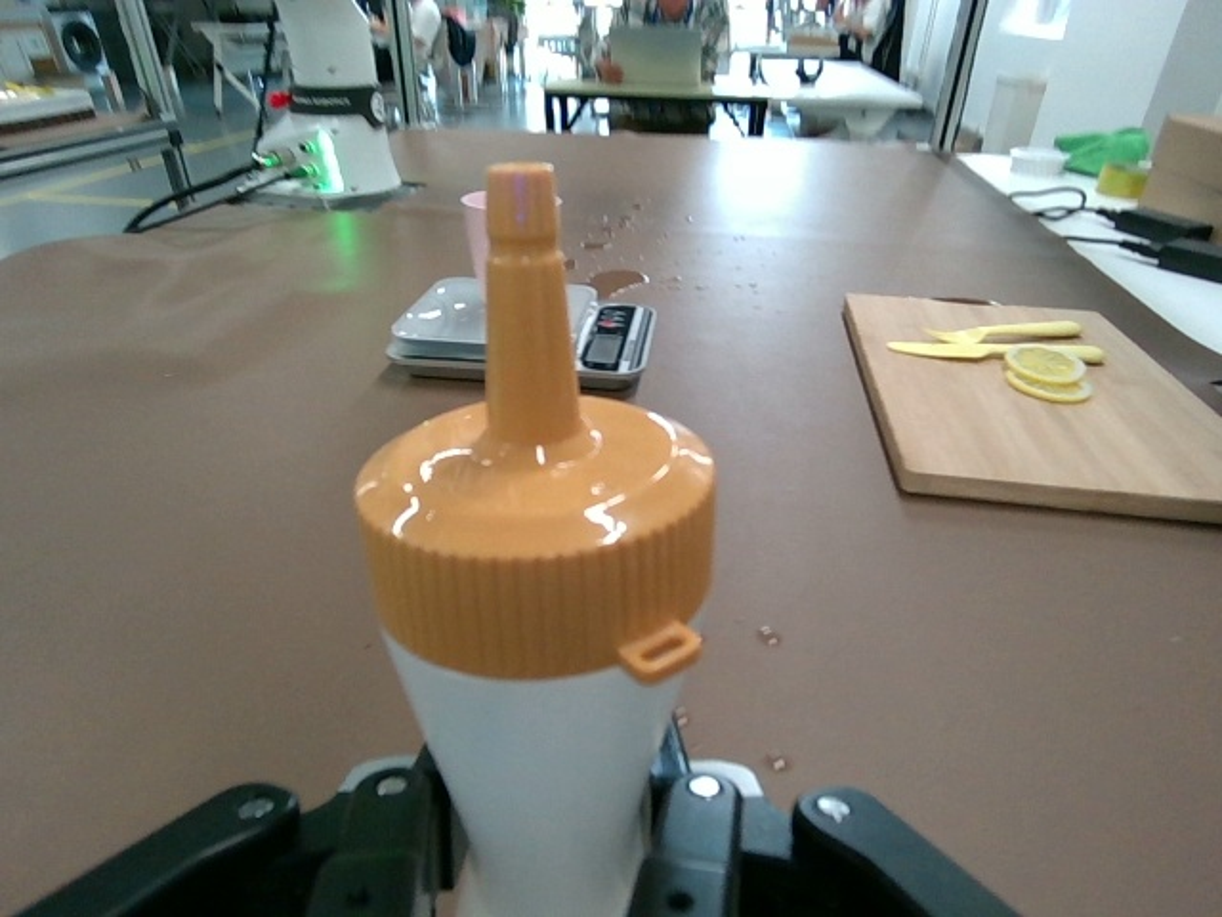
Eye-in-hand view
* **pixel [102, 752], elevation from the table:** 0.000 m.
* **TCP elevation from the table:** 0.120 m.
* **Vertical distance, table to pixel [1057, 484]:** 0.017 m.
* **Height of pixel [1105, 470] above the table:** 0.016 m.
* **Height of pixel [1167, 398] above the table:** 0.018 m.
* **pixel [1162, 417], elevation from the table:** 0.018 m.
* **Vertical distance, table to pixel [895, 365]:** 0.017 m.
